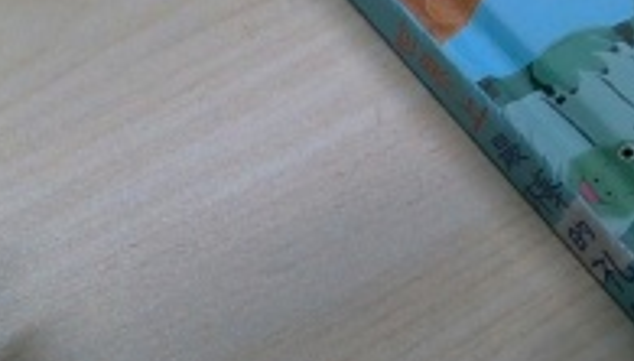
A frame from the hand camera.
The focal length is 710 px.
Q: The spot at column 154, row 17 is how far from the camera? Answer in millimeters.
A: I'd estimate 127 mm.
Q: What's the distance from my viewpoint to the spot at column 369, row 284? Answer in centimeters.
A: 10.6 cm, roughly.
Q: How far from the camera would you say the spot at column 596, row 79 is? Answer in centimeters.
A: It's roughly 10.9 cm from the lens.
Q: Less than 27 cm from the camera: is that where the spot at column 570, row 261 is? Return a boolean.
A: True
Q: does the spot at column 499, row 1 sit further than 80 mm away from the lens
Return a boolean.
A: True
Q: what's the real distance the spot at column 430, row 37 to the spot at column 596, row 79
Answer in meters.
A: Best guess: 0.027 m.
